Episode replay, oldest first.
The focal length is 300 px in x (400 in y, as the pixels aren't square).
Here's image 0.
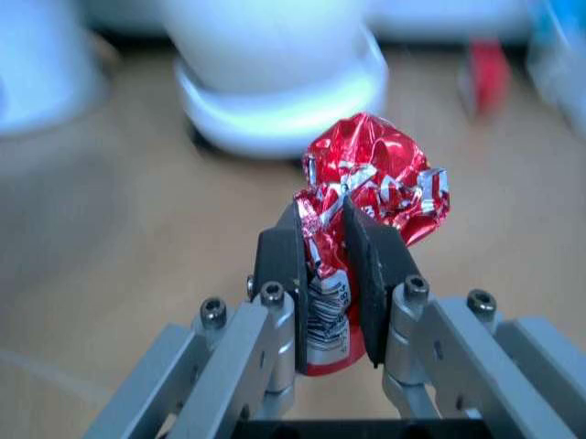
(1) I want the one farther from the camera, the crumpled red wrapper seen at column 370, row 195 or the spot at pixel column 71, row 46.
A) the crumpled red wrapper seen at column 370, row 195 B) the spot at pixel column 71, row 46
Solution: B) the spot at pixel column 71, row 46
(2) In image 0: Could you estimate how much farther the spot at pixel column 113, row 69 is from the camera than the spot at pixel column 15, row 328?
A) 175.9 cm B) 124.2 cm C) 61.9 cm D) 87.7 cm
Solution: C) 61.9 cm
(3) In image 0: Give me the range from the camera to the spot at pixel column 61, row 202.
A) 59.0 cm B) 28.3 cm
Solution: A) 59.0 cm
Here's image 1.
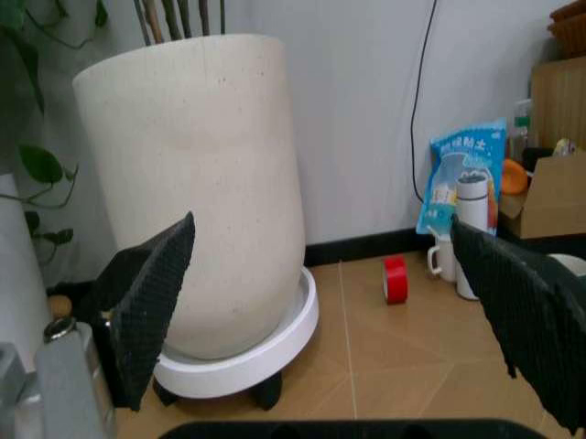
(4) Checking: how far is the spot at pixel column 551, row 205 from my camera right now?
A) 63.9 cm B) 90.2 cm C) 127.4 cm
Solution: A) 63.9 cm
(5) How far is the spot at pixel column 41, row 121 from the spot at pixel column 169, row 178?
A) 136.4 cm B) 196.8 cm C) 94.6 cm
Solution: C) 94.6 cm
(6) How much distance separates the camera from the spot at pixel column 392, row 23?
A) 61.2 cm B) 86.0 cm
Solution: B) 86.0 cm
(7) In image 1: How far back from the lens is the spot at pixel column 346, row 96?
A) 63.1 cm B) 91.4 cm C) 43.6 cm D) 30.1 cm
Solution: B) 91.4 cm
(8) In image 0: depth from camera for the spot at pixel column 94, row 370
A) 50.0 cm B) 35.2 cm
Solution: B) 35.2 cm
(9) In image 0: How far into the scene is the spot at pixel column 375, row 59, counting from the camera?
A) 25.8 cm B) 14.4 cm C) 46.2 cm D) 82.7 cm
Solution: C) 46.2 cm
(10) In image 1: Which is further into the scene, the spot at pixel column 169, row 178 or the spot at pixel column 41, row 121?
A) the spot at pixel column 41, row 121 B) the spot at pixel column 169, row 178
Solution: A) the spot at pixel column 41, row 121
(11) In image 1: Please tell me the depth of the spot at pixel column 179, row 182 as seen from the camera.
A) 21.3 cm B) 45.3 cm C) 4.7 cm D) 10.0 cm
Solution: B) 45.3 cm
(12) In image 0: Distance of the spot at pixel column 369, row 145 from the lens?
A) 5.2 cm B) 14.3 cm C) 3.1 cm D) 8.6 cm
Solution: B) 14.3 cm
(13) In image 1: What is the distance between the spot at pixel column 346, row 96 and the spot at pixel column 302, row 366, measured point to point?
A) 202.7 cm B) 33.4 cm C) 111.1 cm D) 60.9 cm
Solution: D) 60.9 cm
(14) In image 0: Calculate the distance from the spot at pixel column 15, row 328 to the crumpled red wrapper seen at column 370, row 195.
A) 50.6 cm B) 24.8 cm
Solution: A) 50.6 cm
